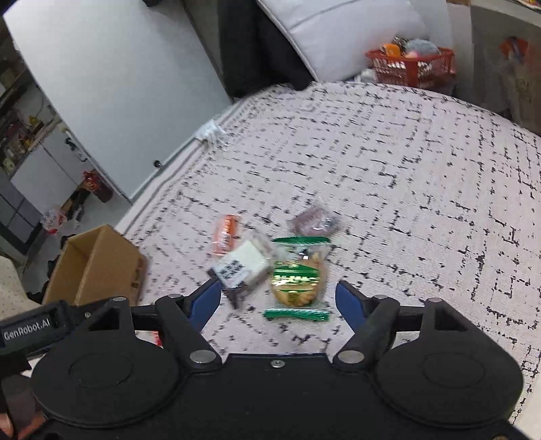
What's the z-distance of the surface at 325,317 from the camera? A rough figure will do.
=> Around 9 inches.
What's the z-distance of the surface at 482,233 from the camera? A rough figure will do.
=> Around 8 inches.
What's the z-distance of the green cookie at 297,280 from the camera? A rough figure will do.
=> Around 9 inches.
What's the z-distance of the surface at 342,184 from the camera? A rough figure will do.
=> Around 12 inches.
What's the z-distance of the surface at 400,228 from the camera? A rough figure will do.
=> Around 10 inches.
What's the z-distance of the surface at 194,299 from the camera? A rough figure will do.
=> Around 4 inches.
